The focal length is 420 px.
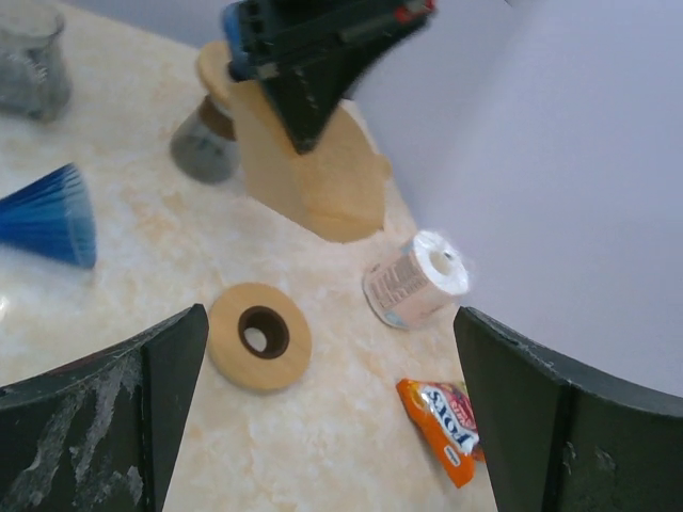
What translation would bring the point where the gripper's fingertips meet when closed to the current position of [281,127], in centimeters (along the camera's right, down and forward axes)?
(-3.5, -10.4, 11.6)

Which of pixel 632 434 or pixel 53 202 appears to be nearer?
pixel 632 434

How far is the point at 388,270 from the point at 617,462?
51.1 cm

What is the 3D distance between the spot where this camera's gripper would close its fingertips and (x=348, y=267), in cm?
47.0

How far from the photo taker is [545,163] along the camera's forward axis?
641 mm

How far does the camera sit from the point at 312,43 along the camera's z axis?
8.17 inches

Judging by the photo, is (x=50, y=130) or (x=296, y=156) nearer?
(x=296, y=156)

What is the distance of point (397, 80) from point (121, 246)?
0.652 m

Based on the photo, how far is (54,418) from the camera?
6.8 cm

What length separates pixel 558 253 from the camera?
0.626m

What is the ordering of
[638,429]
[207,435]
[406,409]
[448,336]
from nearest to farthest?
1. [638,429]
2. [207,435]
3. [406,409]
4. [448,336]

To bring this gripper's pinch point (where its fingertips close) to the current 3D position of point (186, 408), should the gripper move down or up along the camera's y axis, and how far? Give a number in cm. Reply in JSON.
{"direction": "down", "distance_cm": 2.6}

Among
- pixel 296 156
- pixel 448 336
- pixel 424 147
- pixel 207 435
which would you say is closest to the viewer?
pixel 296 156

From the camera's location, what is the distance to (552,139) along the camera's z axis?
24.90 inches

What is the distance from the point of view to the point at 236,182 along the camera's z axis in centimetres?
57.2

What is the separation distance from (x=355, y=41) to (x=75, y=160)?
37.5 centimetres

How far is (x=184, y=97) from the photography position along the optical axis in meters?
0.598

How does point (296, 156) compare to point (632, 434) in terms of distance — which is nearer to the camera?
point (632, 434)

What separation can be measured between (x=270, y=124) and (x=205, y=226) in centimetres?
27.2

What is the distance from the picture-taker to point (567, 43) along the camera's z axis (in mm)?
615

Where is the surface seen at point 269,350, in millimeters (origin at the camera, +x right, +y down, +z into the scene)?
(-78, 98, 453)

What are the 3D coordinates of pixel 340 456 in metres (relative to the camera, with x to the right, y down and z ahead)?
(0.000, 0.212, 0.449)

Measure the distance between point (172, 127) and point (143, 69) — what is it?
0.342 ft

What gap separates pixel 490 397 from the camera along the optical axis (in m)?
0.117

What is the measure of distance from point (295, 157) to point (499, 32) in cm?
59.9

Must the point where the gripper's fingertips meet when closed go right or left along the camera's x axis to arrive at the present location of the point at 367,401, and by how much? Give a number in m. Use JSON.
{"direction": "right", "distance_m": 0.036}

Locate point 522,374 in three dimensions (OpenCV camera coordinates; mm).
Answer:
(43, 27, 98)
